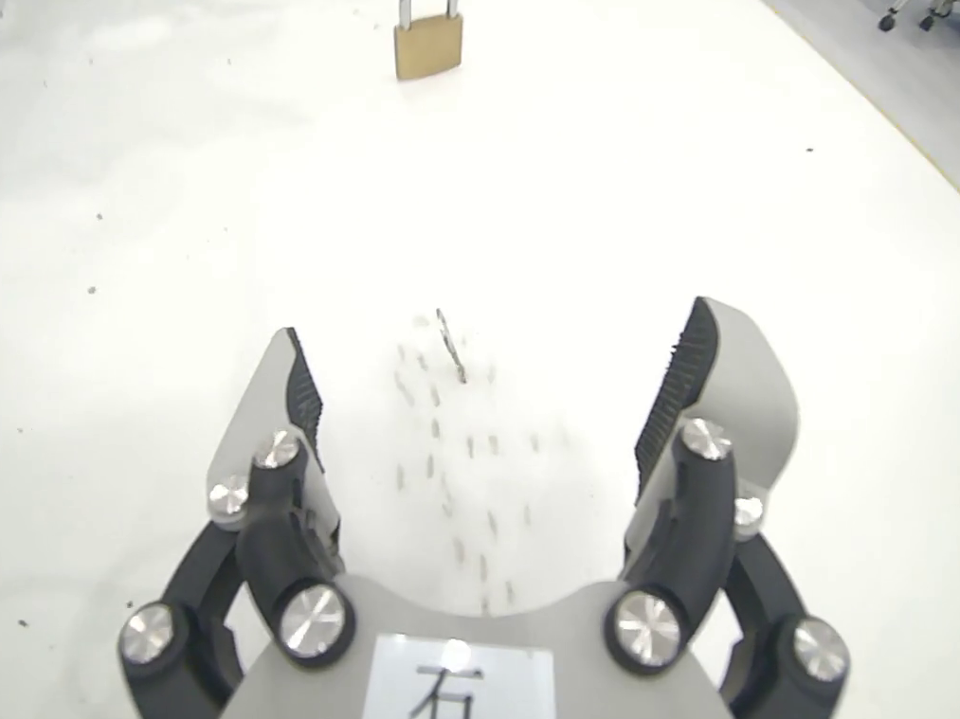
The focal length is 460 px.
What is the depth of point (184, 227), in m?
0.230
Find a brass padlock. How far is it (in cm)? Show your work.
Position in the image: (425, 45)
Endpoints: (399, 20), (461, 20)
Apparent size = 461 − 399 = 62 px
Real size ≈ 3.9 cm
Depth = focal length × real size / apparent size = 460 × 3.9 / 62 = 28.9 cm
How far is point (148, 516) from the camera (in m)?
0.167
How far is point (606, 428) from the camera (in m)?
0.190
